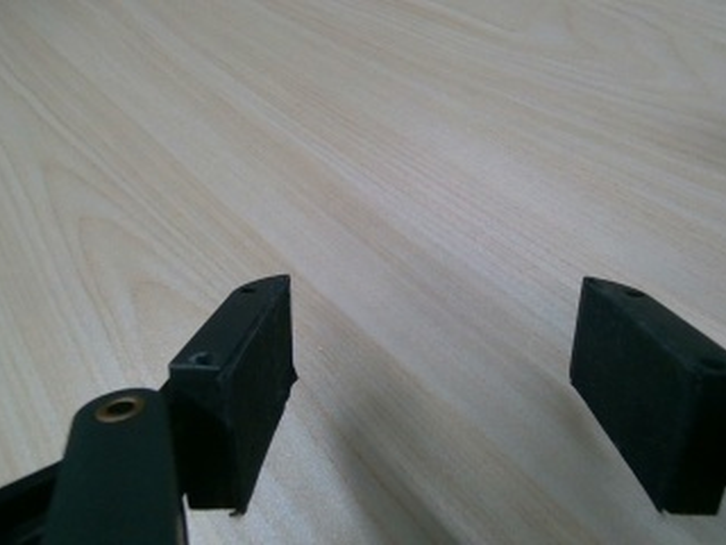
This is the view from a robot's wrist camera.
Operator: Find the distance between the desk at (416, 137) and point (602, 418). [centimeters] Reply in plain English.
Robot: approx 10.8cm
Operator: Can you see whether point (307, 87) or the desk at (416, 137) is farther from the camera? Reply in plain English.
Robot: Point (307, 87) is deeper.
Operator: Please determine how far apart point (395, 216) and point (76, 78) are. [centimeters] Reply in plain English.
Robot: About 18.0cm.
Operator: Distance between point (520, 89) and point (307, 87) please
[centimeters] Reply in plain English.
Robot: That's roughly 8.0cm.
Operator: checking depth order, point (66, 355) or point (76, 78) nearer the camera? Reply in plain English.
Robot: Should be point (66, 355).
